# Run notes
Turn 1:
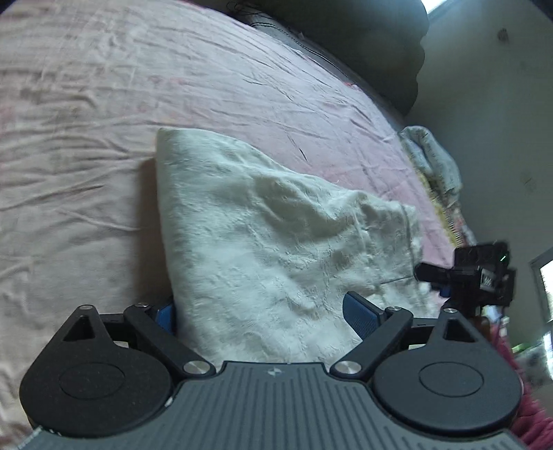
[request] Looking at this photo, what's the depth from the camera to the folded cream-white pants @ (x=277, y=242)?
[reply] 0.169m from the camera.
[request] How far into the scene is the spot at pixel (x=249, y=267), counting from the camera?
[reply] Around 0.144m.
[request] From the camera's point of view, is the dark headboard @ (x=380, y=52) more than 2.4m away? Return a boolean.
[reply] False
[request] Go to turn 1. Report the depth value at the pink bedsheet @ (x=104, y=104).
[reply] Looks like 0.156m.
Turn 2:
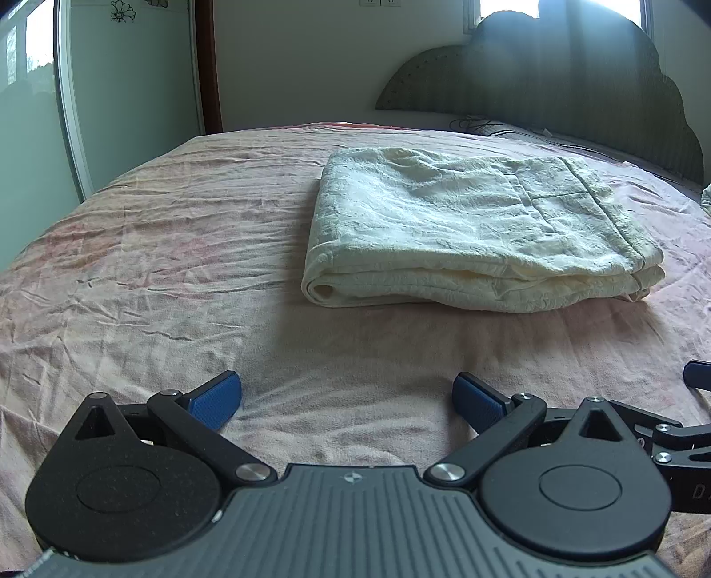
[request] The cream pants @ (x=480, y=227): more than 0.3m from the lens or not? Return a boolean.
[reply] False
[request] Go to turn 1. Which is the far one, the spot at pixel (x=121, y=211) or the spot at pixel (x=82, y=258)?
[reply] The spot at pixel (x=121, y=211) is farther.
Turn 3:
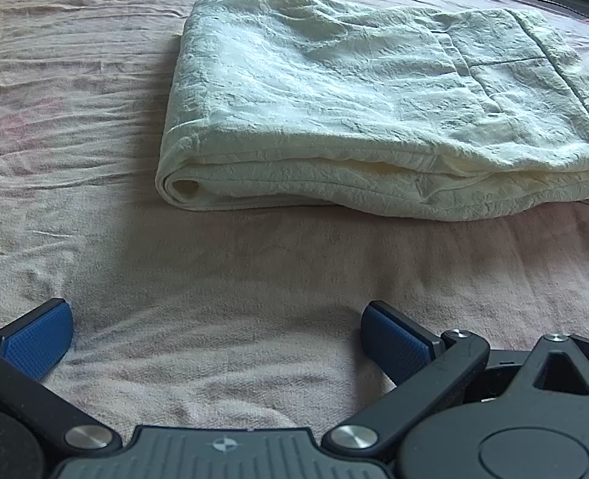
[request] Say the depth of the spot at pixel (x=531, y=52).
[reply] Its depth is about 0.260m.
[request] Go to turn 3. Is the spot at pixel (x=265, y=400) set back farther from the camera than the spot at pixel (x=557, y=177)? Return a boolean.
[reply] False
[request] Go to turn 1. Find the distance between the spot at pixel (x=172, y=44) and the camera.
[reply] It's about 0.262m away.
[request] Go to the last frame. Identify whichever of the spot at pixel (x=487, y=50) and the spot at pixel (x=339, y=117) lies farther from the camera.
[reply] The spot at pixel (x=487, y=50) lies farther out.
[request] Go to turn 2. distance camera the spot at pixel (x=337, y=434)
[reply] Depth: 0.124m.
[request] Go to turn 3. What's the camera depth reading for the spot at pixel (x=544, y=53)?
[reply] The depth is 0.257m.
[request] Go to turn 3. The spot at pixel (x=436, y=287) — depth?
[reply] I'd say 0.165m.
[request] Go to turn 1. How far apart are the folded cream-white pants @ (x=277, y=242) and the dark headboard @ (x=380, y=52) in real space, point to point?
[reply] Around 1.872m, point to point.
